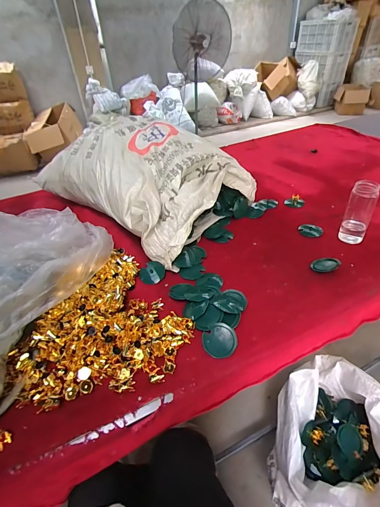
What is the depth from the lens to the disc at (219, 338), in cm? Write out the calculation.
Edges: (219, 322), (219, 359)
True span across the line of sight ≈ 8.1 cm
Span in the image = 359 − 322 = 37 px
Focal length ≈ 270 px
Depth = focal length × true span / span in the image = 270 × 8.1 / 37 = 59.1 cm
